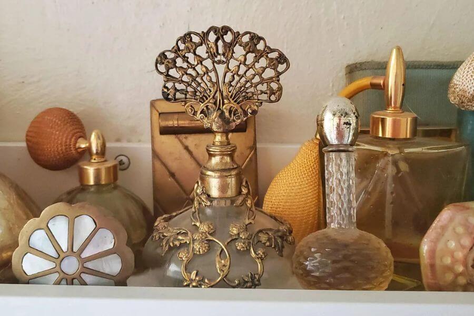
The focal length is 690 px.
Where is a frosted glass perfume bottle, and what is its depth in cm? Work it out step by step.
Pixel: (221, 181)
Edge pixels: (219, 285), (224, 26)
Apparent size = sqrt((224 - 219)^2 + (285 - 26)^2) = 259 px
True size ≈ 17.4 cm
Depth = focal length * true size / apparent size = 690 * 17.4 / 259 = 46.4 cm
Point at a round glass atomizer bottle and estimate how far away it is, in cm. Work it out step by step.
Pixel: (94, 174)
Edge pixels: (37, 115), (146, 238)
Apparent size = sqrt((146 - 37)^2 + (238 - 115)^2) = 164 px
True size ≈ 13.0 cm
Depth = focal length * true size / apparent size = 690 * 13.0 / 164 = 54.7 cm
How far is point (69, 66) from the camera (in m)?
0.590
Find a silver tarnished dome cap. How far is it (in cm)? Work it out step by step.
Pixel: (338, 122)
Edge pixels: (338, 96), (338, 144)
Apparent size = 144 - 96 = 48 px
True size ≈ 3.1 cm
Depth = focal length * true size / apparent size = 690 * 3.1 / 48 = 44.6 cm
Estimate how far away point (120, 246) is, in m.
0.447
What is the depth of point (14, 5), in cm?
58.2
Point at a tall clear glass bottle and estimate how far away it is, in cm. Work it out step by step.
Pixel: (404, 175)
Edge pixels: (398, 47), (414, 281)
Apparent size = sqrt((414 - 398)^2 + (281 - 47)^2) = 235 px
True size ≈ 17.2 cm
Depth = focal length * true size / apparent size = 690 * 17.2 / 235 = 50.5 cm
